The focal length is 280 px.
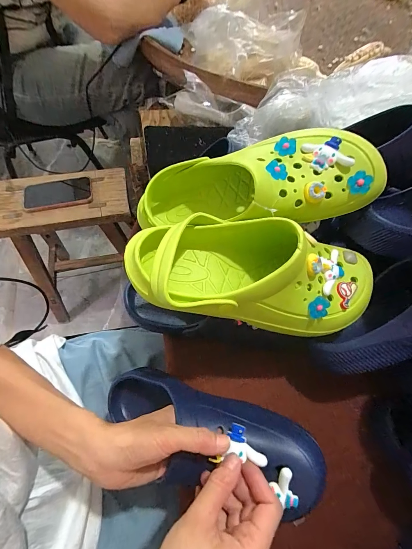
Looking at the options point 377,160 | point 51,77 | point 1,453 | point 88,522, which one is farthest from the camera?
point 51,77

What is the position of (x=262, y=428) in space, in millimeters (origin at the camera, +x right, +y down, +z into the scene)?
(58, 159, 285)

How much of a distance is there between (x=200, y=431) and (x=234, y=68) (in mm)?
662

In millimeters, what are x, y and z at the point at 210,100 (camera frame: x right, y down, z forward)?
(8, -336, 534)

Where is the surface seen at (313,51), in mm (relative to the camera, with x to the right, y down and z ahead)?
(298, -616, 765)

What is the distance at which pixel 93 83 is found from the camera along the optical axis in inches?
28.78

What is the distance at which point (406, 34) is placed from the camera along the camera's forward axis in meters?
0.823

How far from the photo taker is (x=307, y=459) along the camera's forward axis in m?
0.268

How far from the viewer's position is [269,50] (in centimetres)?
57.6

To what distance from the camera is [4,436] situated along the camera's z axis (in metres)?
0.262

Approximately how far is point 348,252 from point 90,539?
491 millimetres

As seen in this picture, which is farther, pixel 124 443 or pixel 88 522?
pixel 88 522

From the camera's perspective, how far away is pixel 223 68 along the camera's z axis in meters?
0.601

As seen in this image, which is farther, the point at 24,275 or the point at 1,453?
the point at 24,275

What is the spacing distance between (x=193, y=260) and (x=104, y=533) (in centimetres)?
39.6

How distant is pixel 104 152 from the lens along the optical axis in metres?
1.632

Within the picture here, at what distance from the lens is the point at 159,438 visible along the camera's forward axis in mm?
241

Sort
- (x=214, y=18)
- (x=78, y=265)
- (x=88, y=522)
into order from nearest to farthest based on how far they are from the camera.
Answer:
1. (x=88, y=522)
2. (x=214, y=18)
3. (x=78, y=265)

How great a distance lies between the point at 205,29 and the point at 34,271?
772 mm

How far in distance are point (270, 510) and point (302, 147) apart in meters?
0.361

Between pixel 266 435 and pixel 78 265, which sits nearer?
pixel 266 435

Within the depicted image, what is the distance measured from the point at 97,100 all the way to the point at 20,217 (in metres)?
0.401

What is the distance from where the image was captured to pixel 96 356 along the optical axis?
18.59 inches
